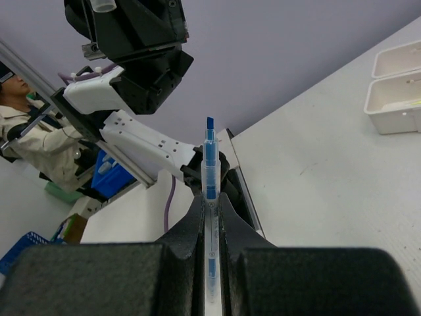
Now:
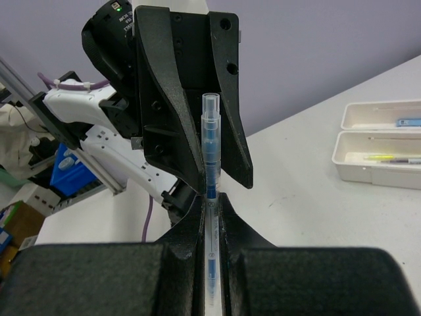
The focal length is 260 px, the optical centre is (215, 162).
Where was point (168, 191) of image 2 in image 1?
[187, 165]
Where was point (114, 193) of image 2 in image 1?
[147, 187]
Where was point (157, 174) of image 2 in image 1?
[174, 150]
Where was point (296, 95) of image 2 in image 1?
[320, 60]
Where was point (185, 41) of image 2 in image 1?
out of view
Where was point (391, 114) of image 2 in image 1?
out of view
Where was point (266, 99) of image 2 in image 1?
[287, 69]
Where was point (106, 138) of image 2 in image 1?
[123, 124]
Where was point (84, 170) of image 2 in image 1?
[120, 170]
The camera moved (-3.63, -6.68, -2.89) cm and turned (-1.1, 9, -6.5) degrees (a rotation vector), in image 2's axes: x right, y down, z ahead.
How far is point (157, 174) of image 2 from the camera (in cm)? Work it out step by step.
In image 1: (174, 150)
Lens distortion: small
With the camera's turn undone = (174, 150) rotated by (1.1, -9, 6.5) degrees = (133, 137)
Parallax in y = 137 − 174 = -37 px
Pixels from centre = 137 − 162 = -25 px
Depth = (focal length × move down − pixels from centre × move ahead) ÷ parallax = (260 × (-6.68) − (-25) × (-2.89)) ÷ (-37) = (-1736.8 − 72.25) ÷ (-37) = -1809.05 ÷ (-37) = 48.9 cm
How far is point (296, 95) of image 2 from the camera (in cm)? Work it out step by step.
In image 1: (320, 60)
Lens distortion: small
With the camera's turn undone = (320, 60) rotated by (1.1, -9, 6.5) degrees = (286, 69)
Parallax in y = 69 − 95 = -26 px
Pixels from centre = 69 − 162 = -93 px
Depth = (focal length × move down − pixels from centre × move ahead) ÷ parallax = (260 × (-6.68) − (-93) × (-2.89)) ÷ (-26) = (-1736.8 − 268.77) ÷ (-26) = -2005.57 ÷ (-26) = 77.1 cm
